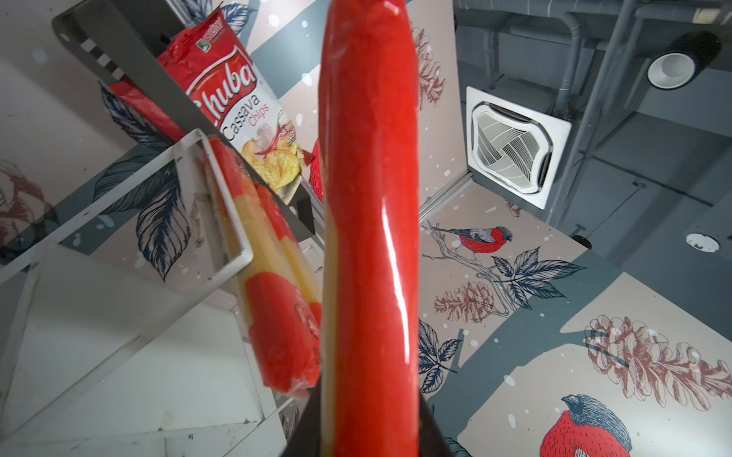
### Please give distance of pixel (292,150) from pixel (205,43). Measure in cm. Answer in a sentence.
From pixel (292,150) to pixel (205,43) it is 17.3 cm.

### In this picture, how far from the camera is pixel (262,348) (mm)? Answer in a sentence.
Pixel (262,348) is at a depth of 152 mm.

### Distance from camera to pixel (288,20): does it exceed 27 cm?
Yes

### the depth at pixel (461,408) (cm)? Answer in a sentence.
Looking through the camera, pixel (461,408) is about 63.2 cm away.

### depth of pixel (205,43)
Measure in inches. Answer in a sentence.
Pixel (205,43) sits 12.8 in from the camera.

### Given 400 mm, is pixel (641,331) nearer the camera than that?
No

